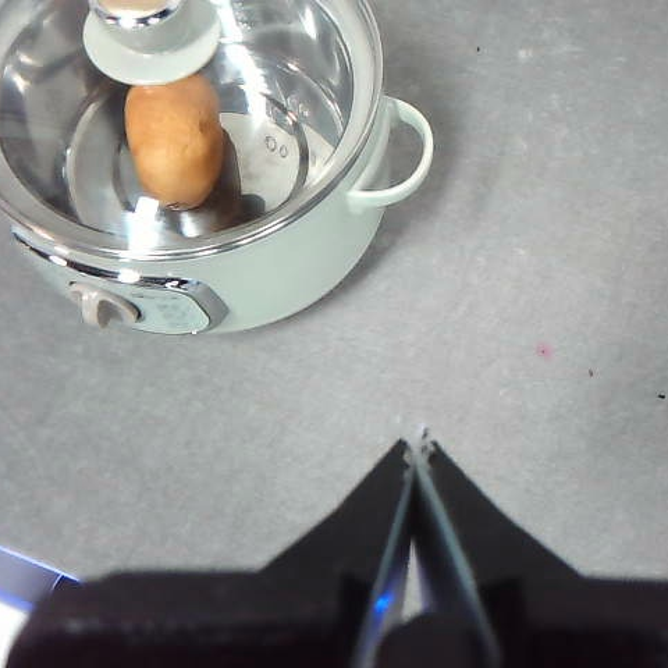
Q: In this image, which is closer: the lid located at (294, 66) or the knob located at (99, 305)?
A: the knob
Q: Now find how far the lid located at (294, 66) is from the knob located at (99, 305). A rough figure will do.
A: 216mm
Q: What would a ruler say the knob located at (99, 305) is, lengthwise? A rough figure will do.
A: 38mm
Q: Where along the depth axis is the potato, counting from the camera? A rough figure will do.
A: 380mm
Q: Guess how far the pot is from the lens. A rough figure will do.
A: 336mm
